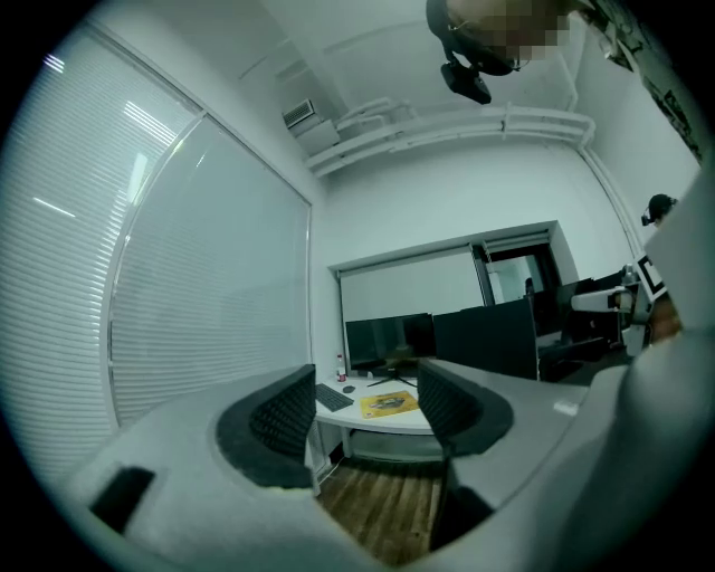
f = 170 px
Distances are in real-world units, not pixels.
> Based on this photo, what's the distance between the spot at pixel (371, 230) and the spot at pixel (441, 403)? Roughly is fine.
1.5 m.
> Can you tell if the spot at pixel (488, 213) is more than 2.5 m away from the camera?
No.
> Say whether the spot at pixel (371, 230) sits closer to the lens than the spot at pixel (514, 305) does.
No.
